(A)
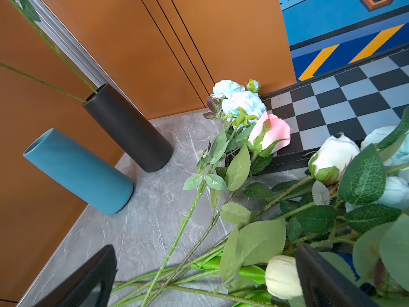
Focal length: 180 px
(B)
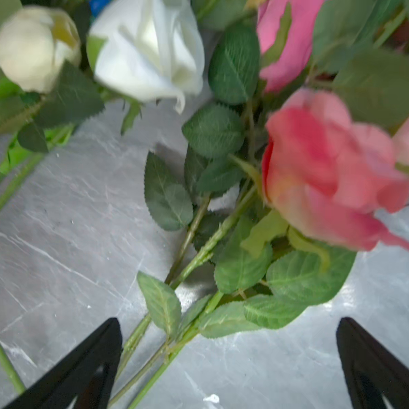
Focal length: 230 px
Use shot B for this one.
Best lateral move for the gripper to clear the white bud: right.
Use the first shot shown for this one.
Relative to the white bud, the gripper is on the left.
